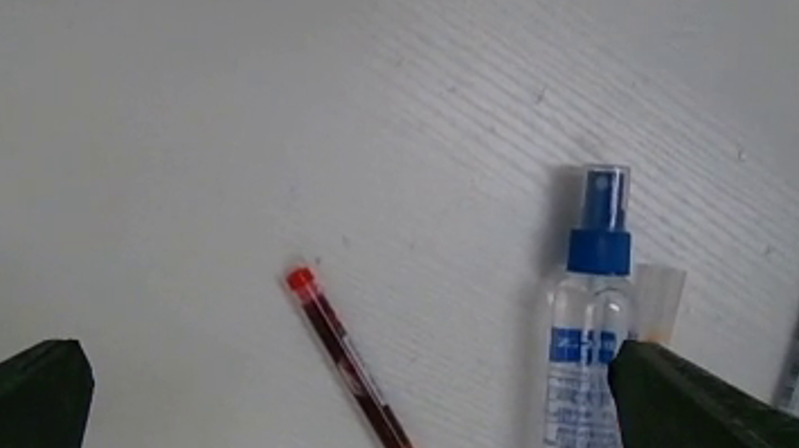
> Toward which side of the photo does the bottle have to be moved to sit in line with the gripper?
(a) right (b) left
(b) left
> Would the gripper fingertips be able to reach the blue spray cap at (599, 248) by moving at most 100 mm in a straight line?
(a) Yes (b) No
(b) No
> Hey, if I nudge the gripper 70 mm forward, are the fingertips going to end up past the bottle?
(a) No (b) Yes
(a) No
